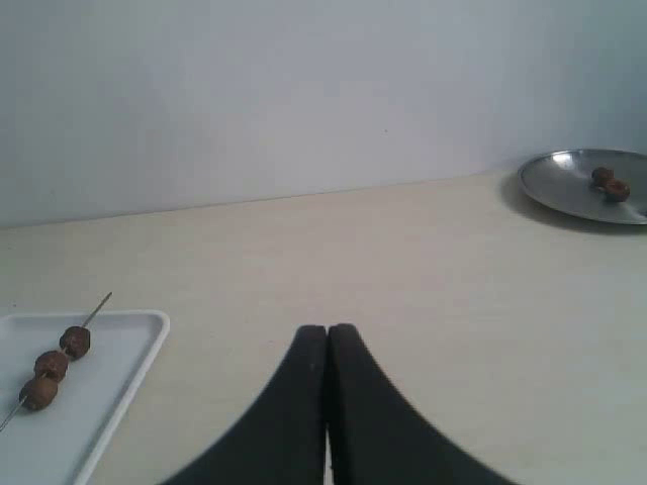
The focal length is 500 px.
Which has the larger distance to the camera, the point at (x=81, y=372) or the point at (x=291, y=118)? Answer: the point at (x=291, y=118)
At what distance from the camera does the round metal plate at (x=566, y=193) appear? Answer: 61.1cm
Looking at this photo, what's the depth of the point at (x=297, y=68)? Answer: 60.6cm
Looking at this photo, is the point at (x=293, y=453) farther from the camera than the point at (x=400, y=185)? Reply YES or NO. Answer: NO
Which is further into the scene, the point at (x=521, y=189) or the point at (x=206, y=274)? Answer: the point at (x=521, y=189)
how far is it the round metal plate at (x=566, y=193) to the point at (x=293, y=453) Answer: 62.5cm
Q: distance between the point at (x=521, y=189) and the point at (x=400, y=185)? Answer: 15.5cm
